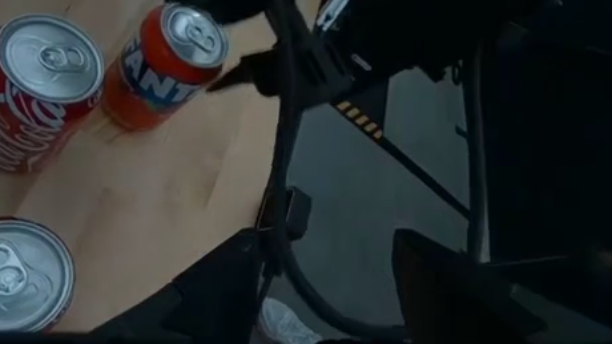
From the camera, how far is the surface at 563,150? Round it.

219 centimeters, roughly.

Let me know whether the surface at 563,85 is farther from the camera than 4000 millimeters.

No

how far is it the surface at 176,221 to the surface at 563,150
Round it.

roughly 229 centimeters

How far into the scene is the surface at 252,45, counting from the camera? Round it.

It's about 52 centimeters away.

